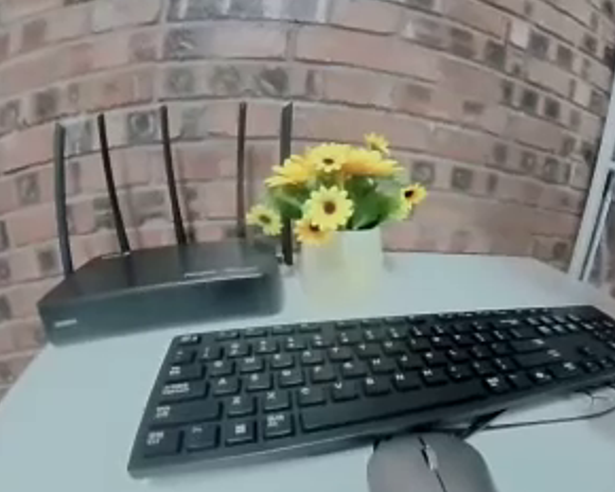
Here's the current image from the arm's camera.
Query: I want to know how far the keyboard near <380, 372> is from the camera. Roughly is fine.
Result: 0.18 m
Query: Check if the spot at <461, 382> is closer to camera than the spot at <582, 113>.
Result: yes
Query: If I'm looking through this camera, how far away is the spot at <543, 399>? Roughly is fine.
Result: 0.16 m
Query: how far is it the spot at <461, 382> to the keyboard near <380, 372>
Roughly is fine.
Result: 0.05 m
Query: Say the depth of the spot at <387, 431>. Roughly is fine.
Result: 0.14 m
Query: What's the camera's distance to the spot at <312, 482>? Roughly is fine.
Result: 0.13 m
